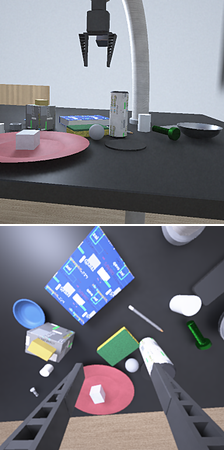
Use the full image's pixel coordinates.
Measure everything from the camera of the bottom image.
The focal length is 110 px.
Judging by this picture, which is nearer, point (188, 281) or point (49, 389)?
point (188, 281)

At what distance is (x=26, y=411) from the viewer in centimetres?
48.6

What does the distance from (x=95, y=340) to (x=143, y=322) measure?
15.7 cm

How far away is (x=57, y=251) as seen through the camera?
9.78 inches

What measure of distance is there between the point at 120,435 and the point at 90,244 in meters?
2.962

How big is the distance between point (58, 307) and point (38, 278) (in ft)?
0.254

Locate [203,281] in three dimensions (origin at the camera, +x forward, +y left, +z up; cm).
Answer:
(24.3, -22.7, 13.8)

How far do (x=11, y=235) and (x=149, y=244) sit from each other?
301 mm

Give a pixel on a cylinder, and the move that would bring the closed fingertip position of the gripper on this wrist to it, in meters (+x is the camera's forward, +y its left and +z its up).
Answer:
(185, 305), offset (0.112, -0.157, 0.107)

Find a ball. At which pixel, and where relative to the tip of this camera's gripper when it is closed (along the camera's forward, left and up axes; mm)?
[132, 365], offset (206, -56, -49)

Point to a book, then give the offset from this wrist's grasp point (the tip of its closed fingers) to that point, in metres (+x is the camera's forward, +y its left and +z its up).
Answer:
[90, 277], offset (0.132, 0.055, 0.171)

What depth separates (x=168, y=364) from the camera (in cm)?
19.8

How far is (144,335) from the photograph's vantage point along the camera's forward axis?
12.45 inches

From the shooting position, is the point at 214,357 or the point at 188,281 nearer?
the point at 188,281

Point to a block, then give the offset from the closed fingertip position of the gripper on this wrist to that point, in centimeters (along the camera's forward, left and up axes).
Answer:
(41, 349), offset (13.3, 16.0, 0.9)

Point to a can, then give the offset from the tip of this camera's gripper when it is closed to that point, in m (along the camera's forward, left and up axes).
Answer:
[156,356], offset (0.114, -0.090, -0.006)

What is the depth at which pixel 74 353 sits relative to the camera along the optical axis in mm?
355

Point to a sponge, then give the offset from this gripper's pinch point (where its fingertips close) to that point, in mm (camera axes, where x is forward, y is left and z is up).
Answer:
(118,347), offset (200, -13, 7)

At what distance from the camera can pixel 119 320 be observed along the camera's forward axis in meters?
0.303

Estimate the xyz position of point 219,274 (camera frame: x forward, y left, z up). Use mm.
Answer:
(236, -258, 152)

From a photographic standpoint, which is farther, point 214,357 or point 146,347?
point 214,357

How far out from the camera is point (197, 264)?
0.237 m

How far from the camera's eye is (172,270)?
24.6cm
